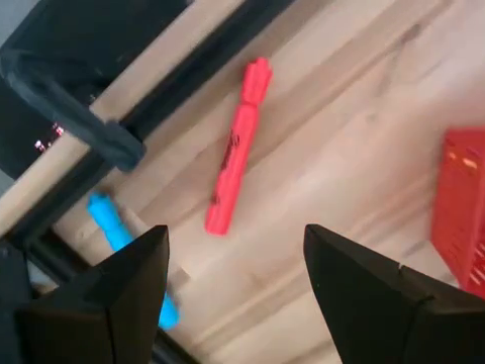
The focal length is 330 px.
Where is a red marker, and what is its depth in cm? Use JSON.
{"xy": [237, 147], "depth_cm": 22.0}
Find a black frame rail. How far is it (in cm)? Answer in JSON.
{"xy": [157, 111], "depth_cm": 21.5}
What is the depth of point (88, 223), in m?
0.257
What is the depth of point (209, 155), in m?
0.239
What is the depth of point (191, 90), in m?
0.209
